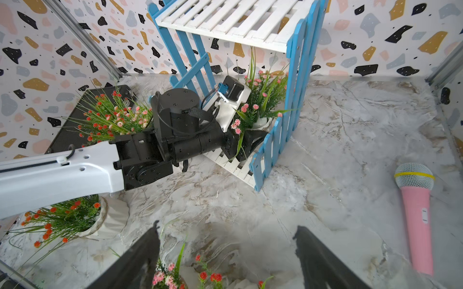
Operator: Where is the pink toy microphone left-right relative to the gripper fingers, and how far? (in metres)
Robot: right by 0.346
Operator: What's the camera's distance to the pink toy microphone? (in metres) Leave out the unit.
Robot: 0.303
